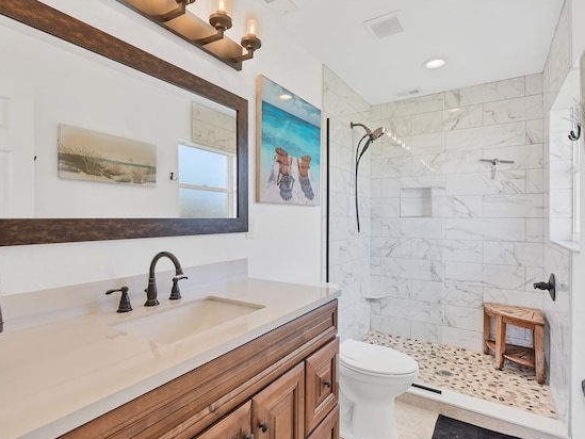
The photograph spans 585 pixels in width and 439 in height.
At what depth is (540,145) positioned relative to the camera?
275cm

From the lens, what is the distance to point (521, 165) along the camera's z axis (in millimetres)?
2833

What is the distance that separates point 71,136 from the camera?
108cm

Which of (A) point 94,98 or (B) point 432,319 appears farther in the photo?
(B) point 432,319

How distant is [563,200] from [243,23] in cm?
250

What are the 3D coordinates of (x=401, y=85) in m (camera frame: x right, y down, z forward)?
(1.03, -1.27, 3.04)

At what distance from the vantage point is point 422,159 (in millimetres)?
3282

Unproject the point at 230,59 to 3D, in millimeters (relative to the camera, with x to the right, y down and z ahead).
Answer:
(-310, -804, 1617)

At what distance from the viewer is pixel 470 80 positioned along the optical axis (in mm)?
2915

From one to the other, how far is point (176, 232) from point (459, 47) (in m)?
2.38

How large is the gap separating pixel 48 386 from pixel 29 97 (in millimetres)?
846

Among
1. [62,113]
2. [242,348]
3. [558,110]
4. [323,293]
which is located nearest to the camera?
[242,348]

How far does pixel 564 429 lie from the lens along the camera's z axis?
1.86 meters

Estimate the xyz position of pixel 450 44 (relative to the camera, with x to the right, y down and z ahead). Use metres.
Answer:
(1.14, -1.26, 2.31)

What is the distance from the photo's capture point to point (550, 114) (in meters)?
2.37

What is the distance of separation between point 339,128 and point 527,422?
8.04 feet

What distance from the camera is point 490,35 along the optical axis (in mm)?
2204

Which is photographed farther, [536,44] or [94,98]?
[536,44]

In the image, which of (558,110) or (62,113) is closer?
(62,113)

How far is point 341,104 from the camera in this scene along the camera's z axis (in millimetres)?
2893

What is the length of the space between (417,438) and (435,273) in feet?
5.33

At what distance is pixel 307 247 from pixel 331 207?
20.2 inches

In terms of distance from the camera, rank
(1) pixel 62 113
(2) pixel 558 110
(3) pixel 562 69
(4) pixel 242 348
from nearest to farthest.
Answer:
(4) pixel 242 348
(1) pixel 62 113
(3) pixel 562 69
(2) pixel 558 110
